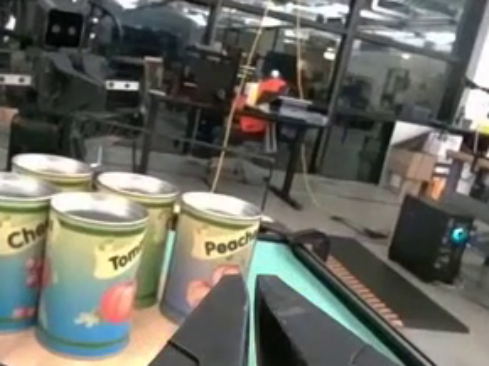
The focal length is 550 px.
the can near (98, 223) depth (from camera) (cm)	33.5
the can near (98, 223) span across (cm)	5.6
the can near (98, 223) max extent (cm)	10.7
